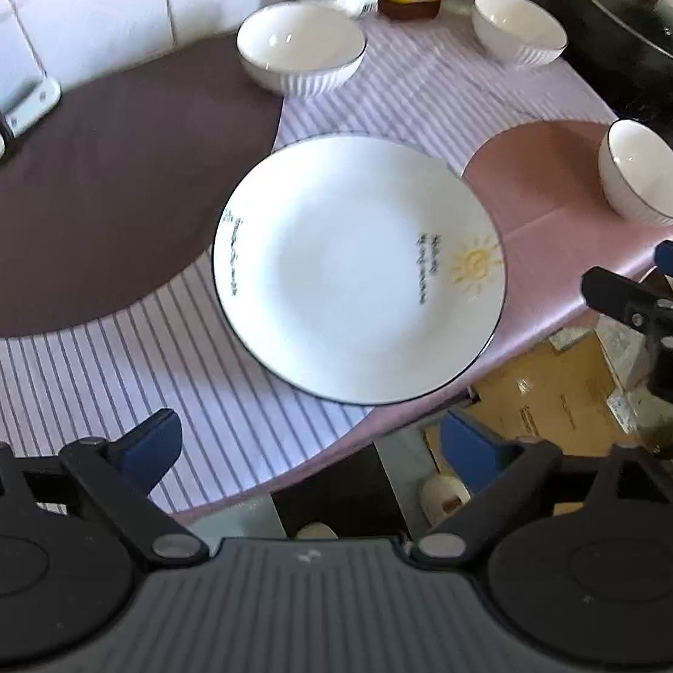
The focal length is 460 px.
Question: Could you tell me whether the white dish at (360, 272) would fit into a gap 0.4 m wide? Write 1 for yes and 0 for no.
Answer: 1

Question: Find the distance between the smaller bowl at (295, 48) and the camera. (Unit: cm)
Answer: roughly 39.1 cm

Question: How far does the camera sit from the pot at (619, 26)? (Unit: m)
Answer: roughly 0.363 m

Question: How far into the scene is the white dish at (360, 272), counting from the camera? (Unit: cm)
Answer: roughly 32.3 cm

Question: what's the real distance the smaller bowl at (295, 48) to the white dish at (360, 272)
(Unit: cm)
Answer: roughly 24.3 cm

